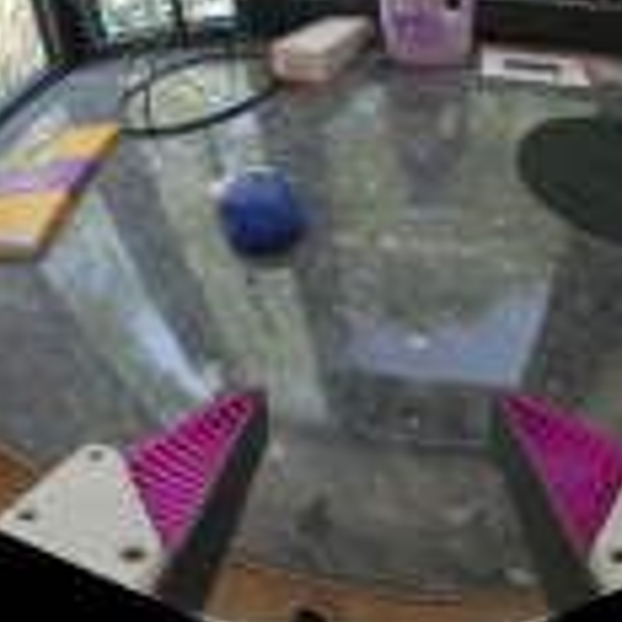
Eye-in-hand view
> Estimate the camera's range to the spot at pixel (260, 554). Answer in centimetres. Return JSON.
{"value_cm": 23}
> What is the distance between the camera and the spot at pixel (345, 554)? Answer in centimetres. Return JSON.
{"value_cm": 22}
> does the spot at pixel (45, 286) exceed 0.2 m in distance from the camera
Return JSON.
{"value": true}
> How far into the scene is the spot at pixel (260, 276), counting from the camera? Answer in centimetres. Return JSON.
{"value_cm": 36}
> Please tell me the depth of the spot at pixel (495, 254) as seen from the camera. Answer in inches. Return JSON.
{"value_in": 13}
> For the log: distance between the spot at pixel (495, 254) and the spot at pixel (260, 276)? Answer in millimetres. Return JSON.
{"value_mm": 181}
